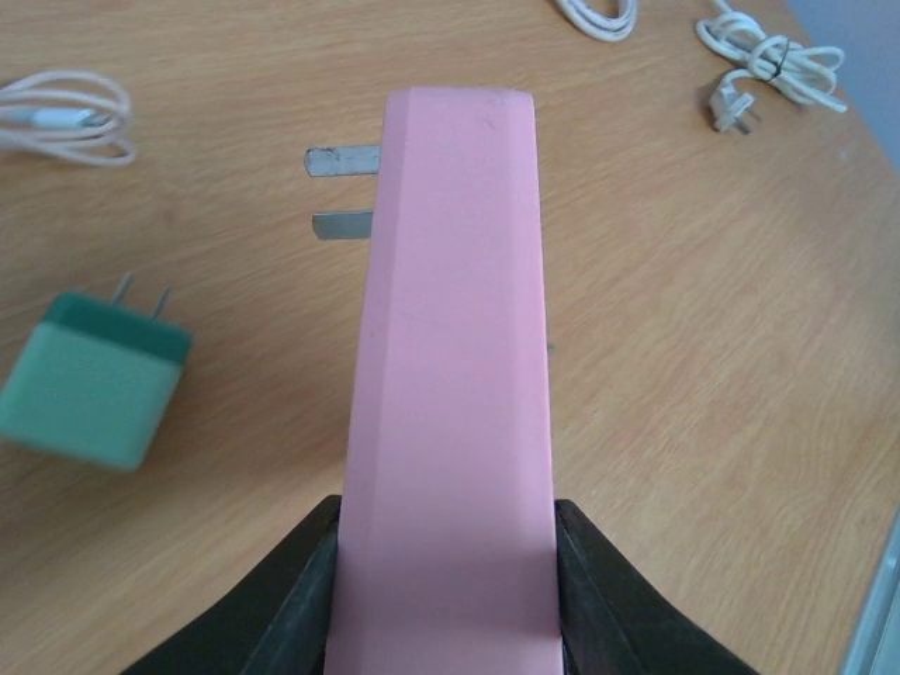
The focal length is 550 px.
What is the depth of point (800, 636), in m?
0.308
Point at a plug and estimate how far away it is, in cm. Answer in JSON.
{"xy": [729, 106], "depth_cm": 45.1}
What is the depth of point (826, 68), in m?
0.537
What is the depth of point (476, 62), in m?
0.339
